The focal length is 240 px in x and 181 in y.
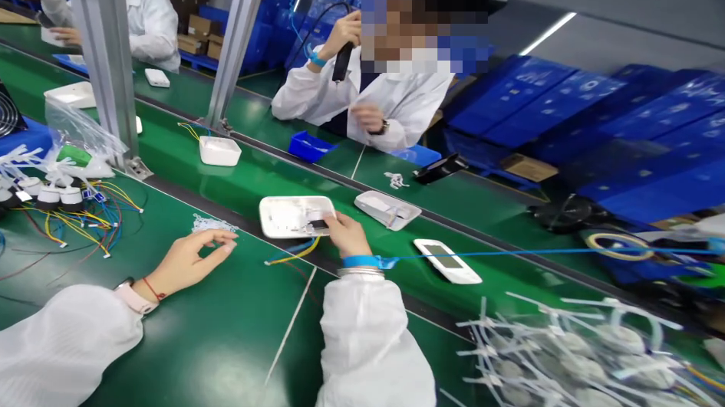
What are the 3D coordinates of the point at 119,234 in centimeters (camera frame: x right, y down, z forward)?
(-34.2, 6.7, 25.1)

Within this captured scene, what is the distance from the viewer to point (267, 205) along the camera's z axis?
40.0 cm

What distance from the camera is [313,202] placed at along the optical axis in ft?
1.498

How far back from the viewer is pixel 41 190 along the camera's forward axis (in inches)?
7.16

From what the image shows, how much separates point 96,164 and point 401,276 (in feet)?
2.135

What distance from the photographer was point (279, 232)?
39.5 centimetres

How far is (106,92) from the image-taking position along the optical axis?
0.681 ft

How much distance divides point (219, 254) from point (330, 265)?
0.232 metres

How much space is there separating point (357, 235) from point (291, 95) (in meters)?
0.652

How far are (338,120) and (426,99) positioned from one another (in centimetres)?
25.3

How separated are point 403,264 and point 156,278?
1.587 feet

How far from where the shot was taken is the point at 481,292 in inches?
25.01

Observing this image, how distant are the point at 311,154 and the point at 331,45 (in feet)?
1.266

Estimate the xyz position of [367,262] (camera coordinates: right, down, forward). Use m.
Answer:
(0.005, 0.111, 0.393)

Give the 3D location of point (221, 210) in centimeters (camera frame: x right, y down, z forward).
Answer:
(-24.8, 2.1, 40.7)

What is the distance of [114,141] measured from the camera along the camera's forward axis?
0.262m

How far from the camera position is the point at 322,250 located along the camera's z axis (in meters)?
0.451

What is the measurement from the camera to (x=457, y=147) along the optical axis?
5.664 metres
